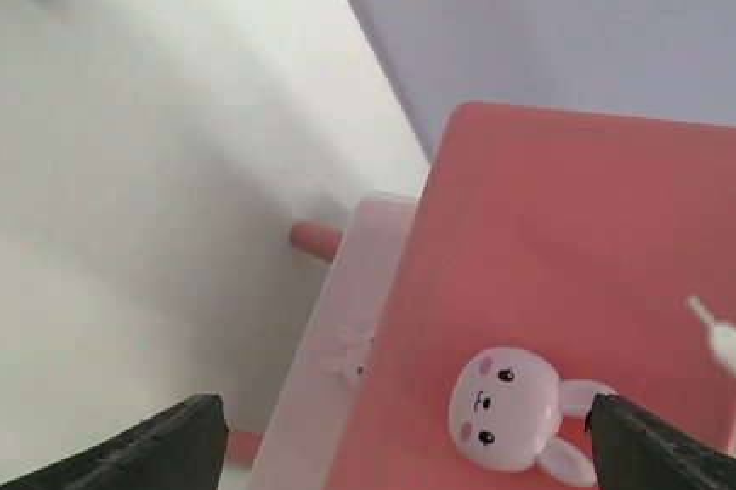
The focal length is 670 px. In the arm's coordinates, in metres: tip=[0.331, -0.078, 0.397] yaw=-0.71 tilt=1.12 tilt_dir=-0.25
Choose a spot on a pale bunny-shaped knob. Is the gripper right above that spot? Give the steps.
Pale bunny-shaped knob: pixel (514, 400)
Going straight down, the gripper lands: left of the picture
Error right in the picture ~ 0.112 m
Error up in the picture ~ -0.069 m
Picture right, in the arm's axes = (cos(yaw), sin(yaw)) = (cos(-0.71), sin(-0.71)) = (0.758, -0.652)
Picture up, in the arm's axes = (-sin(yaw), cos(yaw)) = (0.652, 0.758)
Move = error right * picture right + error up * picture up = 0.112 * (0.758, -0.652) + (-0.069) * (0.652, 0.758) = (0.040, -0.125) m
Target = tip + move = (0.331, -0.078) + (0.040, -0.125) = (0.371, -0.203) m
Length of the move = sqrt(0.040**2 + (-0.125)**2) = 0.131 m
Lined up (within 0.02 m)? 0.131 >= 0.02, so no
